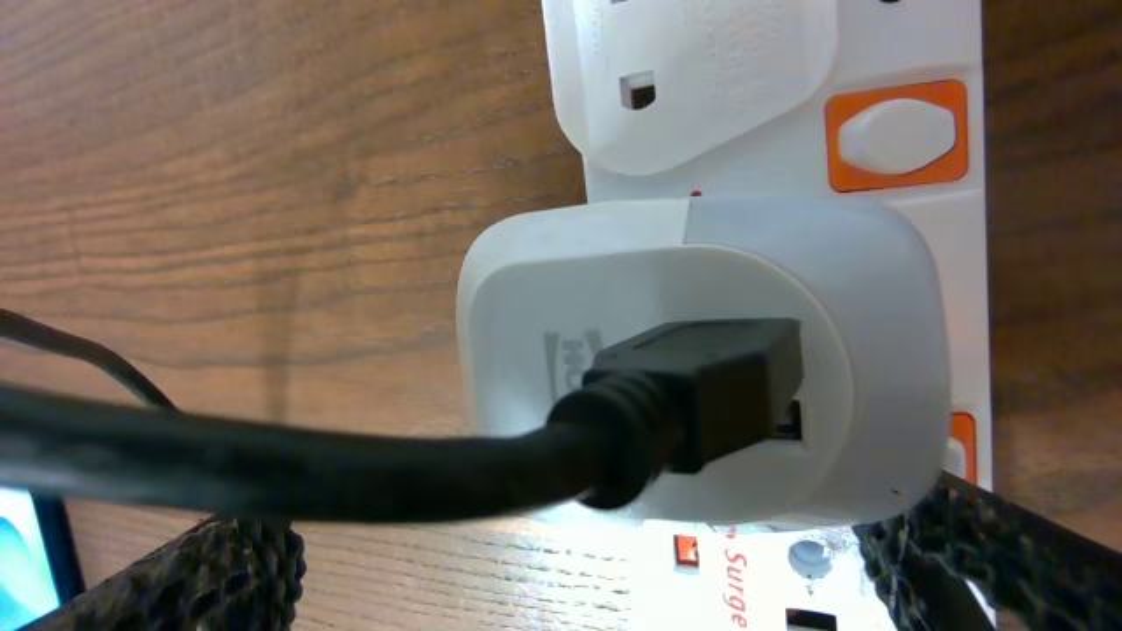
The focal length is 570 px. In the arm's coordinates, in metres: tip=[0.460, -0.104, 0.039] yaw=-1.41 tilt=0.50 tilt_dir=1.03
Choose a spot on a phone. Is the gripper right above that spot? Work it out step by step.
Phone: at (41, 577)
Going straight down, the gripper lands at: (635, 432)
Error right in the image ≈ -0.279 m
Error up in the image ≈ -0.108 m
Image right, in the arm's axes = (cos(yaw), sin(yaw)) = (cos(-1.41), sin(-1.41)) = (0.160, -0.987)
Image up, in the arm's axes = (-sin(yaw), cos(yaw)) = (0.987, 0.160)
Move = error right * image right + error up * image up = -0.279 * (0.160, -0.987) + (-0.108) * (0.987, 0.160) = (-0.151, 0.258) m
New position = tip + move = (0.460, -0.104) + (-0.151, 0.258) = (0.309, 0.154) m
Length of the move = sqrt((-0.151)^2 + 0.258^2) = 0.299 m
Lined up (within 0.02 m)? 0.299 >= 0.02, so no
